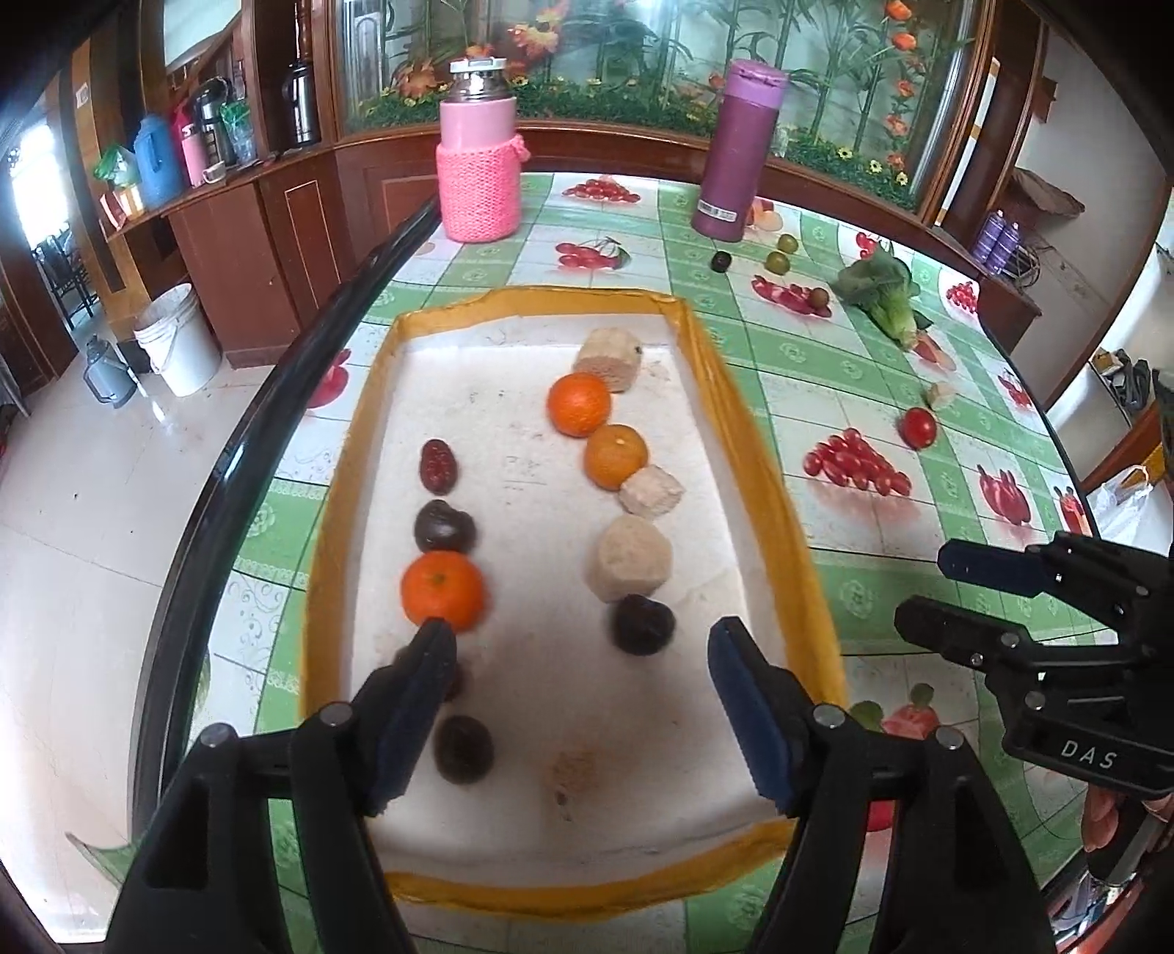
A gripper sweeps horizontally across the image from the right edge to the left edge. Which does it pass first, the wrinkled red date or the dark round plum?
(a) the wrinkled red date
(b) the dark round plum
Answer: (b)
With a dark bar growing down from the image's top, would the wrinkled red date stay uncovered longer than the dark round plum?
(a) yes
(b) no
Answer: (b)
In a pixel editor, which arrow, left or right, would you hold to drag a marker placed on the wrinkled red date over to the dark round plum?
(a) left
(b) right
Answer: (b)
